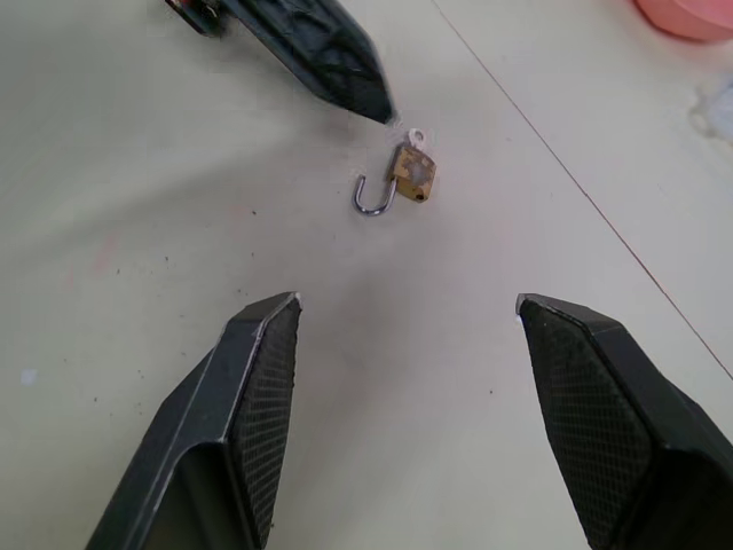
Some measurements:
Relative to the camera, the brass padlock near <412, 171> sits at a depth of 23 centimeters.
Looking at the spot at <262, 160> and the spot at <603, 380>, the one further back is the spot at <262, 160>.
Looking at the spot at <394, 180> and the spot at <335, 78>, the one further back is the spot at <394, 180>.
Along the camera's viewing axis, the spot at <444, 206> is 23 centimeters out.
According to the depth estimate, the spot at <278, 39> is 19 centimeters from the camera.
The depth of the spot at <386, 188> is 23 centimeters.
